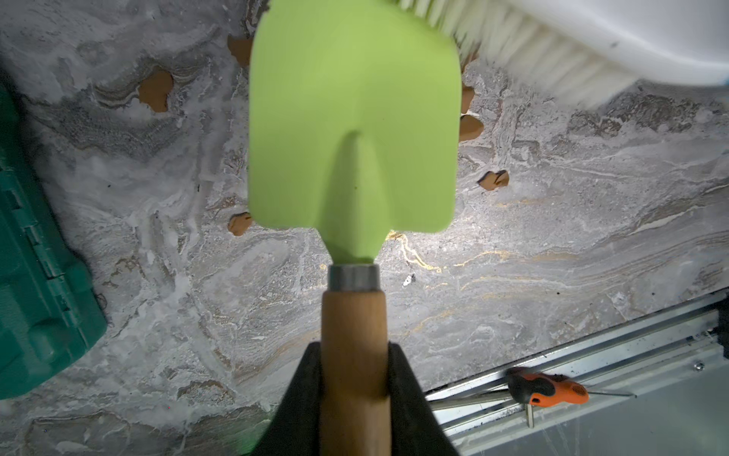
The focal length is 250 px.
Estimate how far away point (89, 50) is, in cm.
18.2
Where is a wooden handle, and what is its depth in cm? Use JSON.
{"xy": [355, 401], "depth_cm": 6.9}
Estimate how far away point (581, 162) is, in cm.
22.9
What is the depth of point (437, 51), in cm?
9.4
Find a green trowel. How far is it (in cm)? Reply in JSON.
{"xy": [355, 73], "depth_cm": 9.3}
